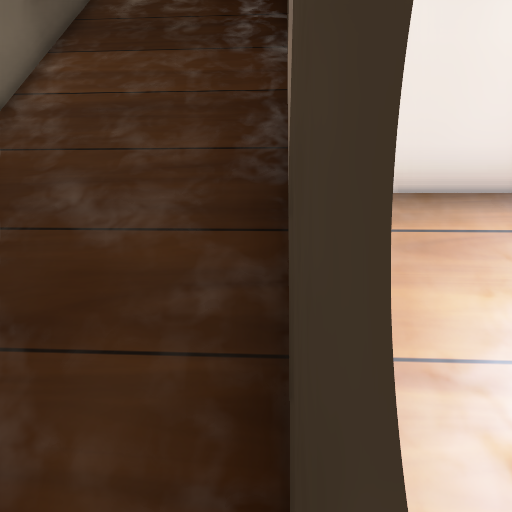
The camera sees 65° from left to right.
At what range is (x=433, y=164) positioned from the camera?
0.29m

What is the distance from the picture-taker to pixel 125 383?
0.746ft

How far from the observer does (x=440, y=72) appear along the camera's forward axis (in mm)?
241

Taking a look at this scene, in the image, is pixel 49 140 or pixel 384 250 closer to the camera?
pixel 384 250

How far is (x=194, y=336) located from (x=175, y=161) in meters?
0.17

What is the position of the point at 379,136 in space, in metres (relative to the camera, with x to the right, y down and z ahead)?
(0.007, -0.006, 0.021)

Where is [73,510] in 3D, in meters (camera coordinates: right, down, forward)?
(-0.086, 0.120, 0.189)

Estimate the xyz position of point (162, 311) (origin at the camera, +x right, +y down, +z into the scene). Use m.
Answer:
(-0.060, 0.035, 0.256)

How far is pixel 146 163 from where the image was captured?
35.3 cm

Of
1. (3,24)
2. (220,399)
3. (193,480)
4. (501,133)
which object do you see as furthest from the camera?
(3,24)

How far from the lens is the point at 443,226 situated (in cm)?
29.2

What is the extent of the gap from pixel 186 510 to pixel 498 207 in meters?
0.29

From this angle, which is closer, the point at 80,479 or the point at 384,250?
the point at 384,250

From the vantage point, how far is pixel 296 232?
13.9cm

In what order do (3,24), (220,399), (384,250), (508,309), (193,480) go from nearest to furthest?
(384,250) → (193,480) → (220,399) → (508,309) → (3,24)

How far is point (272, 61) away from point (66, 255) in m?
0.32

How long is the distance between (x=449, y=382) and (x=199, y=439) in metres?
0.14

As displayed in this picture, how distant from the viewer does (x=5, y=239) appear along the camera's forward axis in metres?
0.30

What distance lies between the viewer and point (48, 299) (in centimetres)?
26.6

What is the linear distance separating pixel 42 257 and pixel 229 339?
0.15m

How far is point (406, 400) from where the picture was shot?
21.5 centimetres

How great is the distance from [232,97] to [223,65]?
0.07 meters

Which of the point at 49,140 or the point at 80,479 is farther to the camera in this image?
the point at 49,140
